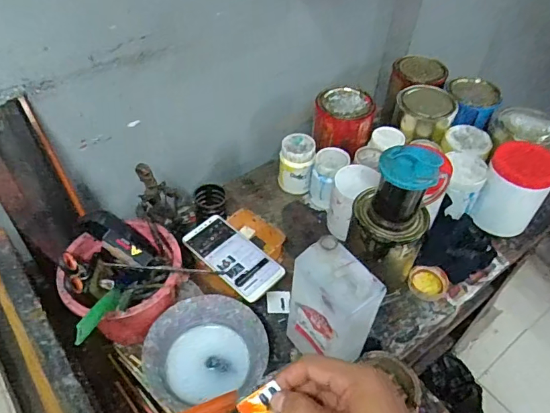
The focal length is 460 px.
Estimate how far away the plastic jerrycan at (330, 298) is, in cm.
56.1
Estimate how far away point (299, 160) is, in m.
0.825
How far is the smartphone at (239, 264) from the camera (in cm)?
69.4
